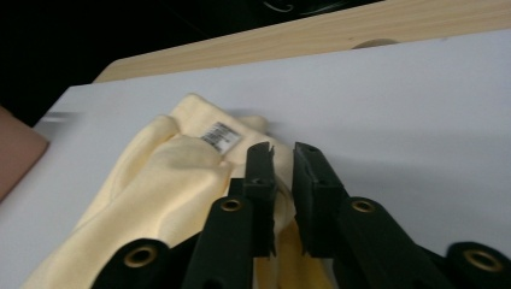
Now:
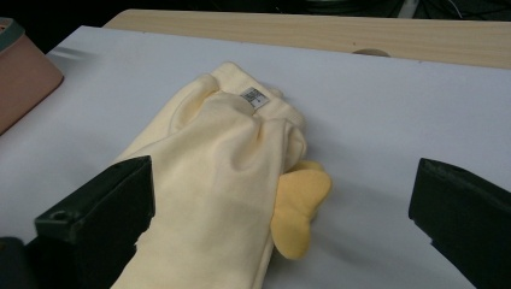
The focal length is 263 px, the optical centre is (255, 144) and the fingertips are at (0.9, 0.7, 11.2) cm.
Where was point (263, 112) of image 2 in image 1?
[234, 156]
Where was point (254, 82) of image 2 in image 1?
[221, 114]
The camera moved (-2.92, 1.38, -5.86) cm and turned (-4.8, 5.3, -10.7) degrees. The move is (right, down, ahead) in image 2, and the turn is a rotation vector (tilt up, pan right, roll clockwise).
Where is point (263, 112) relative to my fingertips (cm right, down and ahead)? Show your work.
In image 1: (234, 156)
Lens distortion: small
Without the rotation = (234, 156) rotated by (4.8, -5.3, 10.7) degrees = (210, 128)
Parallax in x = 210 - 263 = -53 px
Pixels from centre = 210 - 255 = -45 px
Depth = (focal length × move right - pixels from centre × move ahead) / parallax = (263 × (-2.92) - (-45) × (-5.86)) / (-53) = (-767.96 - 263.7) / (-53) = -1031.66 / (-53) = 19.5 cm
Right of the camera = (x - centre x) × depth / focal length = (263 - 255) × 19.5 / 263 = 0.6 cm
Down from the camera = (y - centre y) × depth / focal length = (112 - 144) × 19.5 / 263 = -2.4 cm
From the fingertips = (right, down, depth) - fingertips = (0.6, -2.4, 19.5) - (0.9, 0.7, 11.2) = (-0.3, -3.1, 8.3) cm
Between the fingers? no
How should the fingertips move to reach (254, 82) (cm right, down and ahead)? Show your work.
In image 1: (221, 114)
Lens distortion: small
Without the rotation = (221, 114) rotated by (4.8, -5.3, 10.7) degrees = (204, 83)
Parallax in x = 204 - 254 = -50 px
Pixels from centre = 204 - 255 = -51 px
Depth = (focal length × move right - pixels from centre × move ahead) / parallax = (263 × (-2.92) - (-51) × (-5.86)) / (-50) = (-767.96 - 298.86) / (-50) = -1066.82 / (-50) = 21.3 cm
Right of the camera = (x - centre x) × depth / focal length = (254 - 255) × 21.3 / 263 = -0.1 cm
Down from the camera = (y - centre y) × depth / focal length = (82 - 144) × 21.3 / 263 = -5.0 cm
From the fingertips = (right, down, depth) - fingertips = (-0.1, -5.0, 21.3) - (0.9, 0.7, 11.2) = (-1.0, -5.7, 10.1) cm
Between the fingers? no
